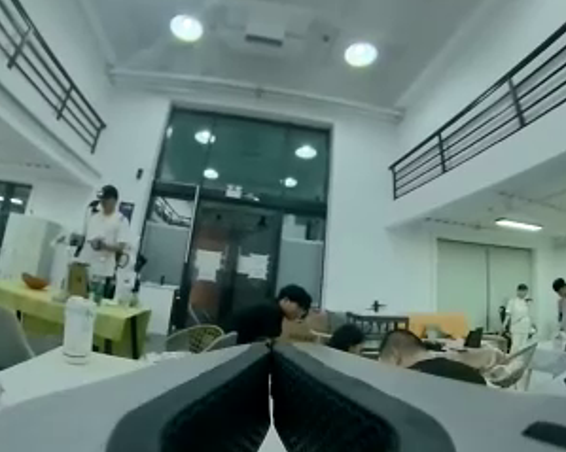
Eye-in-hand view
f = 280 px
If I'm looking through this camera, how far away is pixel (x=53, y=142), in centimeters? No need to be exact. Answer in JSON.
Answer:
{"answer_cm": 338}
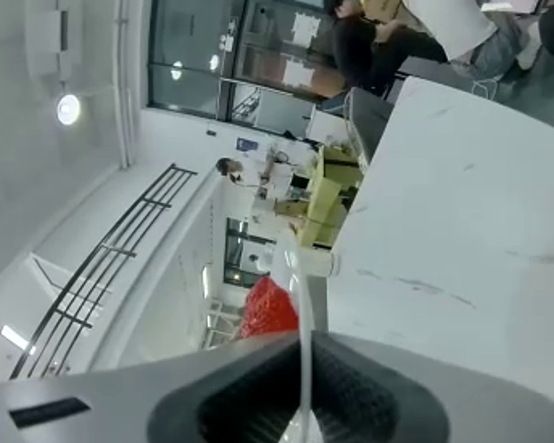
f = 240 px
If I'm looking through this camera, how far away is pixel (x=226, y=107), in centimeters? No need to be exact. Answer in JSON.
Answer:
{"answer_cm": 486}
